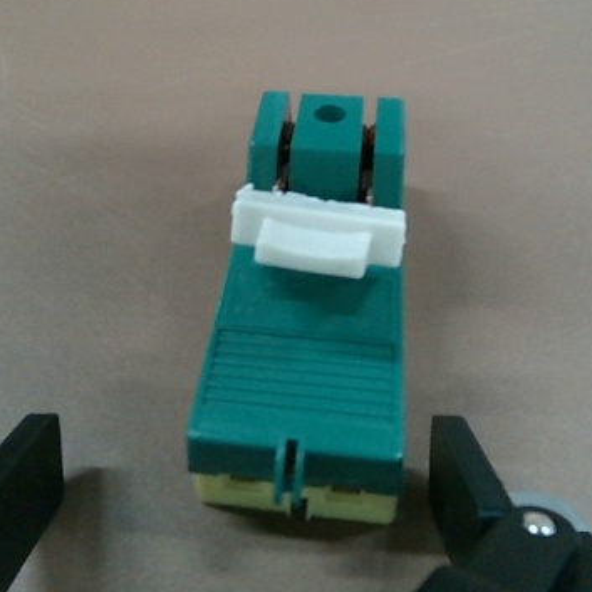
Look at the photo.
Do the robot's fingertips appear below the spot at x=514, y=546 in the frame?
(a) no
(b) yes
a
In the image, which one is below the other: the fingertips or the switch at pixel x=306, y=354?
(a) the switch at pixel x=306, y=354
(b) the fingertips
b
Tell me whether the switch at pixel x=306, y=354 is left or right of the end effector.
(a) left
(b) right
b
